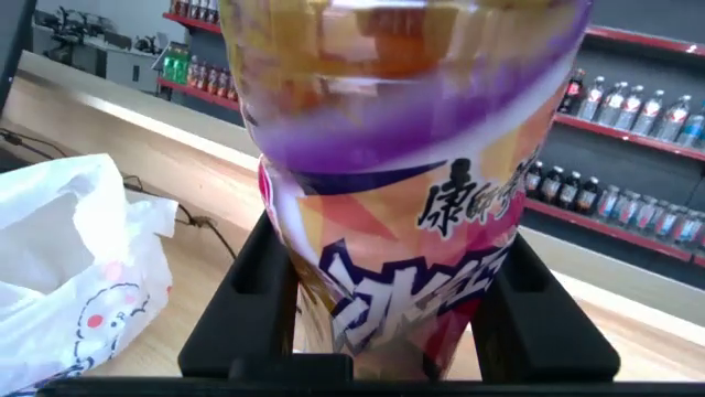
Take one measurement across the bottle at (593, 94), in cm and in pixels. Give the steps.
Physical size ≈ 20.4 cm
Endpoints: (583, 118), (602, 77)
Apparent size = √((602 − 583)² + (118 − 77)²) = 45 px
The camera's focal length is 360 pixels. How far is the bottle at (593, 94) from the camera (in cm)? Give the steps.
Depth = focal length × physical size ÷ apparent size = 360 × 20.4 ÷ 45 = 163.2 cm
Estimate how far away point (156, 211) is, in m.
0.399
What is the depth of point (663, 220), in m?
1.429
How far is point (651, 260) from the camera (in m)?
1.557
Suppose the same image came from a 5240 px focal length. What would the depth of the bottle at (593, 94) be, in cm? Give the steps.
Depth = focal length × physical size ÷ apparent size = 5240 × 20.4 ÷ 45 = 2375.5 cm
